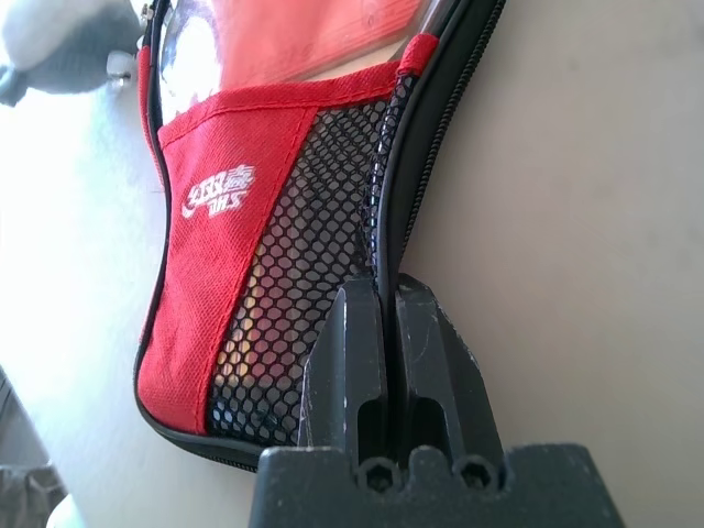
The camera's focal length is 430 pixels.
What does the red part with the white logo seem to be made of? It looks like woven fabric.
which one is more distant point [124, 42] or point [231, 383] I'd go with point [124, 42].
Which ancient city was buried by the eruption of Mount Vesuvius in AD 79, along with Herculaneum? Pompeii
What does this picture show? A dark robotic gripper holds the edge of a red and black zippered case with a mesh panel.
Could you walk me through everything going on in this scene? A dark gripper is pinching the edge of a red and black zippered case that has a mesh panel and a white logo. The case is over a plain, pale surface, with something reddish visible near its top. A blurry grey and white object sits in the upper left corner.
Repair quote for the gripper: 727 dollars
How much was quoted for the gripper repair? 727 dollars
